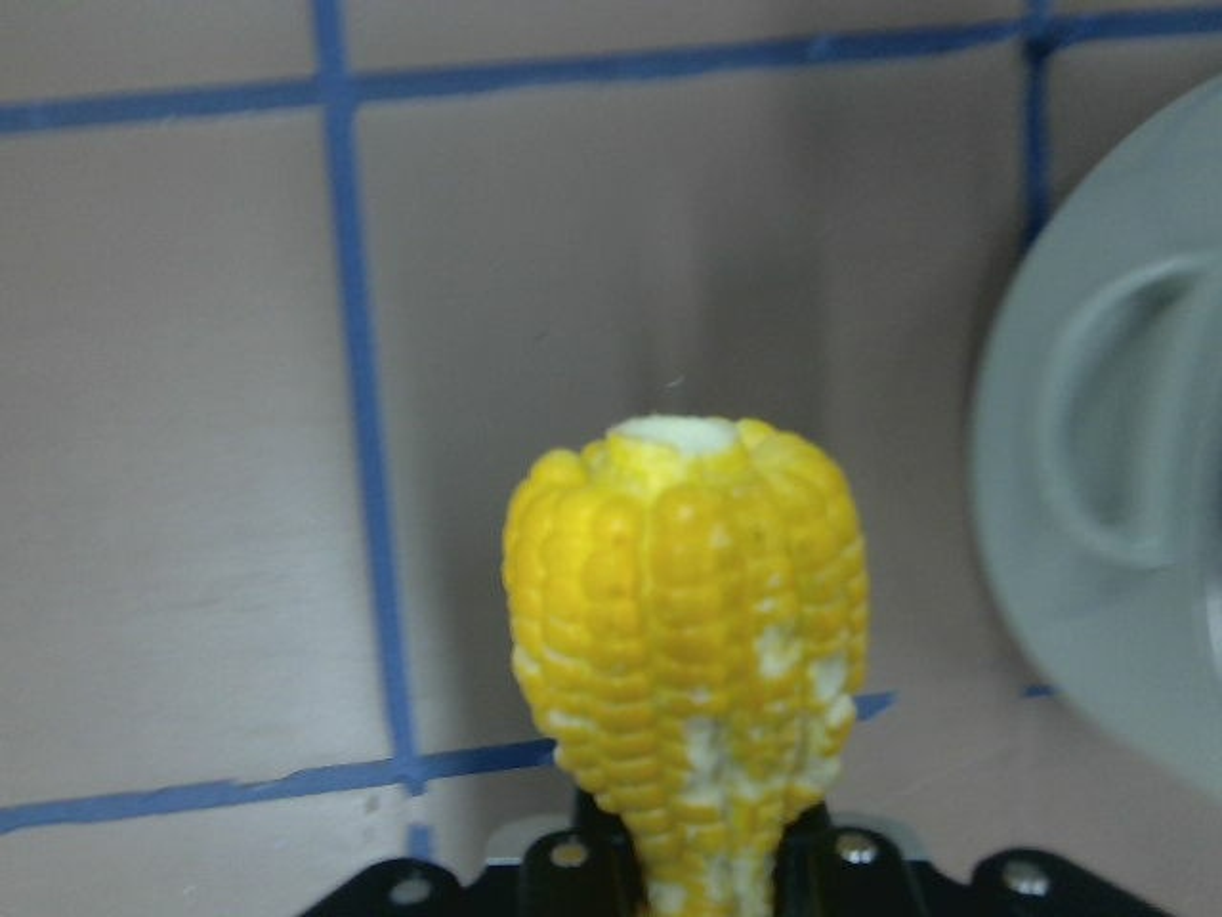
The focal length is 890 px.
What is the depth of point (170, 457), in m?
0.310
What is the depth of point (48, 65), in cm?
29.1
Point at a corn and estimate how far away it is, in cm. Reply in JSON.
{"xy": [684, 572], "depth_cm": 10.8}
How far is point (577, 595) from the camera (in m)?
0.111
